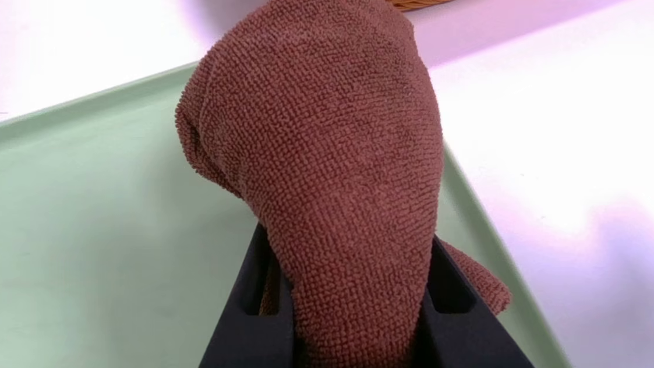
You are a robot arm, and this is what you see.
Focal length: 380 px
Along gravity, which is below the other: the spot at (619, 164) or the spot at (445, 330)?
The spot at (619, 164).
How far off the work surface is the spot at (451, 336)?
4.7 inches.
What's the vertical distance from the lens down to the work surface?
7.7 inches.
